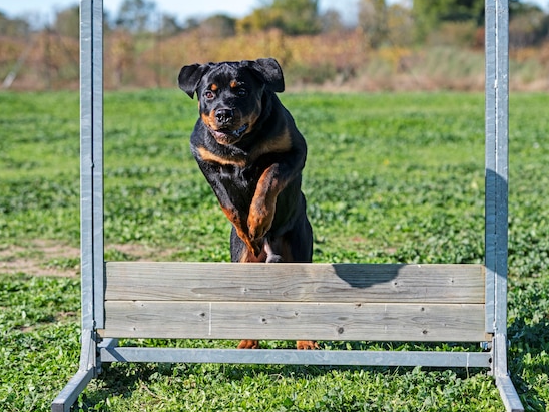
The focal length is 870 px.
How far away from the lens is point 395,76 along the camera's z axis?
33203 mm

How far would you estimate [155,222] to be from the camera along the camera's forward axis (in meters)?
9.98

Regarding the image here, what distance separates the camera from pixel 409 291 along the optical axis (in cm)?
467

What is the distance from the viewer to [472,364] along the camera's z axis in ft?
15.3

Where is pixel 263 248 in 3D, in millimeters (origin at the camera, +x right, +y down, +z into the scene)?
(-66, 264, 5468)

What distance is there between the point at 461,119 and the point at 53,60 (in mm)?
17789

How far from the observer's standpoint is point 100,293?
15.5 feet

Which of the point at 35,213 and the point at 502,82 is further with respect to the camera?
the point at 35,213

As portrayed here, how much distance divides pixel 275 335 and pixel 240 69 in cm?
147

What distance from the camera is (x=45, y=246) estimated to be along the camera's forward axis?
899cm

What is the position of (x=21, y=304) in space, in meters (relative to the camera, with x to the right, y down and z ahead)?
(-1.95, 0.76, 6.67)

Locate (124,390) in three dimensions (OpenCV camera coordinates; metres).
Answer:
(-0.81, 1.00, 4.73)

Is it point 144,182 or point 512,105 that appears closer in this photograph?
point 144,182

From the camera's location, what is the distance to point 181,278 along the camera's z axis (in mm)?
4727

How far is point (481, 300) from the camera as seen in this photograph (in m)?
4.64

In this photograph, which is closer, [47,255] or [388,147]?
[47,255]

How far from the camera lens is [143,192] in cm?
1202

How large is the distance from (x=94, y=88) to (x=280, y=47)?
30.0 m

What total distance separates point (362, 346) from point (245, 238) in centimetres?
101

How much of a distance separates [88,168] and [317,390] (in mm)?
1687

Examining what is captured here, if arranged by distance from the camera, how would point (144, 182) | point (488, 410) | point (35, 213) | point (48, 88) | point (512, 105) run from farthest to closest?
point (48, 88) → point (512, 105) → point (144, 182) → point (35, 213) → point (488, 410)

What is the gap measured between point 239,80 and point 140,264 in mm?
1143

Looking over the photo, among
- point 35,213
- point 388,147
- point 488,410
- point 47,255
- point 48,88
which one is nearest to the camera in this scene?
point 488,410
